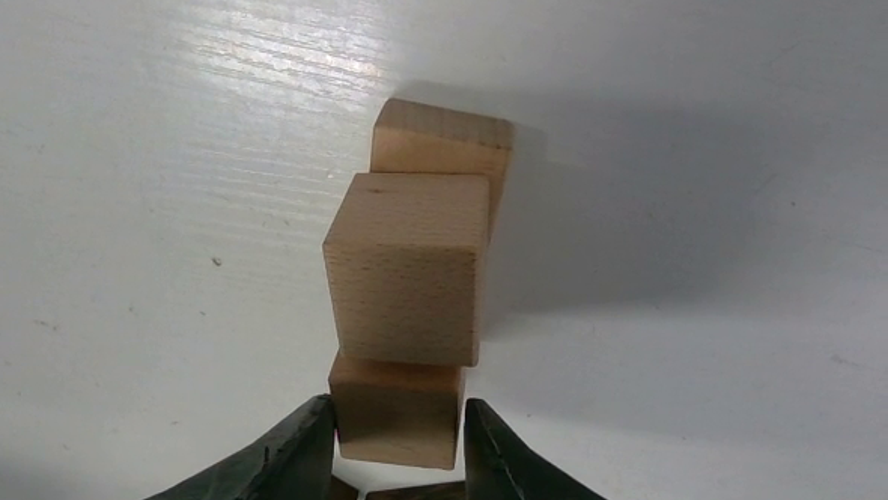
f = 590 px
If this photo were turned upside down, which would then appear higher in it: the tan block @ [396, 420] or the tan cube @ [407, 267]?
the tan block
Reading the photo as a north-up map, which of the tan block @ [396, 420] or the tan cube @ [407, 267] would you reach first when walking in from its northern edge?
the tan cube
